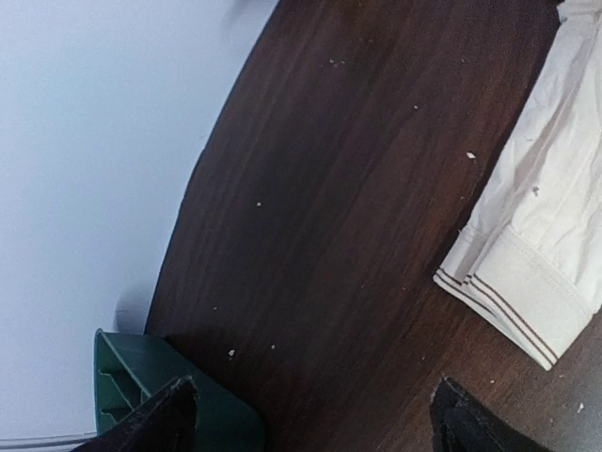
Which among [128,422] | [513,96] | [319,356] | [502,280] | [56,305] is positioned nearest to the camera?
[128,422]

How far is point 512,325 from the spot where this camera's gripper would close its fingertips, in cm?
9.6

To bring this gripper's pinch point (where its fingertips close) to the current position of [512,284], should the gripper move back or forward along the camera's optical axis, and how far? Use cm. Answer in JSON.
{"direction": "forward", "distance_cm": 2.8}

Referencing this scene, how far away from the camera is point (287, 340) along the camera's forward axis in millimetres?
235

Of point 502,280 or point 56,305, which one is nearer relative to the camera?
point 502,280

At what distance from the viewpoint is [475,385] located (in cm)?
14.8

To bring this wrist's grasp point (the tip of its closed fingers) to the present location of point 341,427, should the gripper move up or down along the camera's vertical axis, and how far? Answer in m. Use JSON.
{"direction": "down", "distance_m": 0.082}

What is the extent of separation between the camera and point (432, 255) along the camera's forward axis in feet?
0.584

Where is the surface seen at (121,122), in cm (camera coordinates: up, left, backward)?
(11.9, 19.9, -28.1)

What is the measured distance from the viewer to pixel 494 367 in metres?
0.144

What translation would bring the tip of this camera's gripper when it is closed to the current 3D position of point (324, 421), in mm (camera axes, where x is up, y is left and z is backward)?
(-82, -9, -110)

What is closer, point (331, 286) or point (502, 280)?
point (502, 280)

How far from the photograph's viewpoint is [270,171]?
27.4 cm

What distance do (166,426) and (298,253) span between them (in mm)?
176

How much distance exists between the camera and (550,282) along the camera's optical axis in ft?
0.367

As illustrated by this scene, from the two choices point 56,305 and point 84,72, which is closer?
point 84,72

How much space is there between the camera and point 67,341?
32.5 cm

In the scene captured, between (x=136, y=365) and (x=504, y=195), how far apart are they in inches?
12.26

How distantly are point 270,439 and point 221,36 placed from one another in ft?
1.364

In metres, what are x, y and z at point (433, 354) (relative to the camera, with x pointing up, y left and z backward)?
(-0.070, -0.072, -0.167)

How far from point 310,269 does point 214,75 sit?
0.843 feet

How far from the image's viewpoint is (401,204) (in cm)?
19.5

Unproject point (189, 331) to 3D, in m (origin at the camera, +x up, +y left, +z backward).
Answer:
(-0.106, 0.132, -0.319)

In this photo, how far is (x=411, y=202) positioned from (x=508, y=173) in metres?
0.064

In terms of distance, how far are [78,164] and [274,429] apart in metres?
0.320

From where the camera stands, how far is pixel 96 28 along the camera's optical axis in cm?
21.6

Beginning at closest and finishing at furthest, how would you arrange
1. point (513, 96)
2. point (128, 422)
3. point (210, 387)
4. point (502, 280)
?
point (128, 422), point (502, 280), point (513, 96), point (210, 387)
